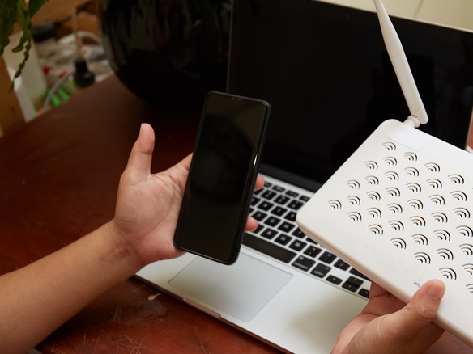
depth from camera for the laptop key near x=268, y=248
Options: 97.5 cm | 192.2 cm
97.5 cm
